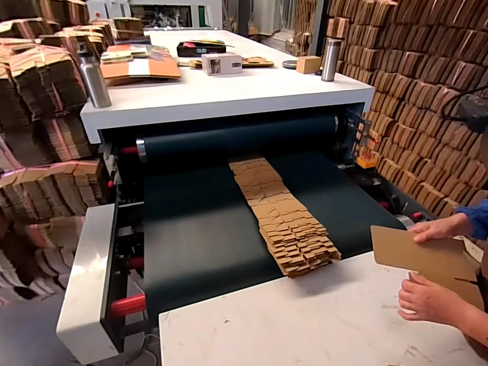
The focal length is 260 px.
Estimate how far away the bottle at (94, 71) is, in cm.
102.7
